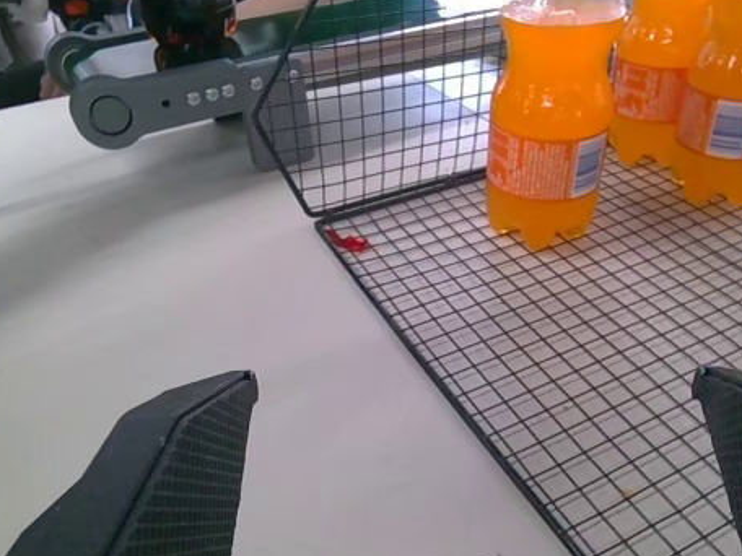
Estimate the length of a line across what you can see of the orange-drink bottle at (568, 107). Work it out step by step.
Real size ≈ 5.8 cm
Opposite edges: (493, 98), (611, 113)
Size in the image = √((611 - 493)² + (113 - 98)²) = 119 px
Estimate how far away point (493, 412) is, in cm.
26.9
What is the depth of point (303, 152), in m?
0.443
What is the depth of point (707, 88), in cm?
34.7
